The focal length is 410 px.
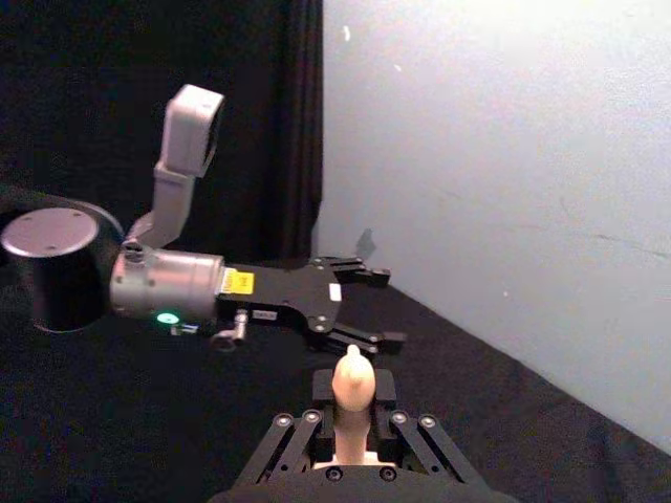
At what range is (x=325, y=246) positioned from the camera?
984 mm

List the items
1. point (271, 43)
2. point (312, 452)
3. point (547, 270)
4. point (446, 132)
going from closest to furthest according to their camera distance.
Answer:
point (312, 452) → point (547, 270) → point (446, 132) → point (271, 43)

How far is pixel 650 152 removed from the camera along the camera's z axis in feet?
1.234

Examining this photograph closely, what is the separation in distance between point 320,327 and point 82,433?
0.756ft

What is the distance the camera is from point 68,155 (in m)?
0.793

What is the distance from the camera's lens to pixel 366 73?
0.771m

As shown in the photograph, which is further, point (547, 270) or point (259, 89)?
point (259, 89)

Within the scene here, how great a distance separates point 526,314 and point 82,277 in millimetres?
473

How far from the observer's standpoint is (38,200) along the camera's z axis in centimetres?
32.9

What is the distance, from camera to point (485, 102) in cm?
53.5

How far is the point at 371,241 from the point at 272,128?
37.1 cm

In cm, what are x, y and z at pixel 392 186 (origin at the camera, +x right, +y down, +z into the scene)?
(10.5, -11.6, 72.9)

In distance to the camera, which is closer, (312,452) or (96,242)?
(312,452)

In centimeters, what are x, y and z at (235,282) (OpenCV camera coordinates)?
(-7.8, 2.4, 32.7)

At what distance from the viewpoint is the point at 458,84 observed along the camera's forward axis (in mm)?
574

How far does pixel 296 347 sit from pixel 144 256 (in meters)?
0.262

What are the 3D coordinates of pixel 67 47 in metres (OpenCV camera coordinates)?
(-0.486, -0.374, 0.747)

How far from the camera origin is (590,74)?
0.417 metres

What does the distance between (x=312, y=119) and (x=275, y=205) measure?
0.218 m

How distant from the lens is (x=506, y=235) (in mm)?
523

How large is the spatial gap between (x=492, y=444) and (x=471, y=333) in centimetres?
23.3

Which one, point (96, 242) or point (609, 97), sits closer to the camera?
point (96, 242)

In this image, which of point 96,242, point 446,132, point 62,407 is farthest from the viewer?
point 446,132
